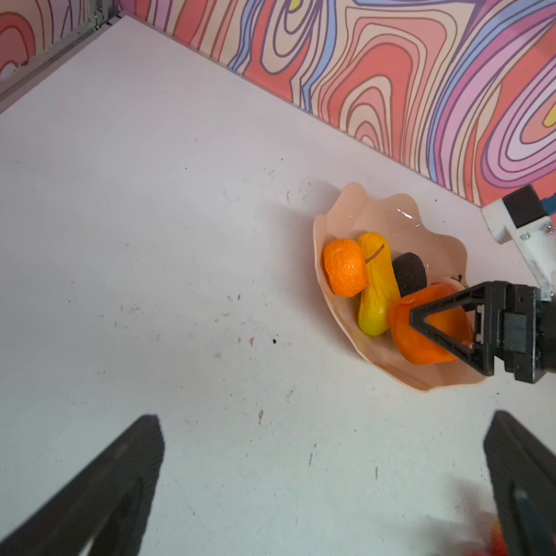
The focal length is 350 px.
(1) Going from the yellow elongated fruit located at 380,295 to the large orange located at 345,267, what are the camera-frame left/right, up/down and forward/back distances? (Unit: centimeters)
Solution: left: 3.8 cm, up: 3.0 cm, back: 0.9 cm
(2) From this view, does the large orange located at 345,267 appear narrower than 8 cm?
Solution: yes
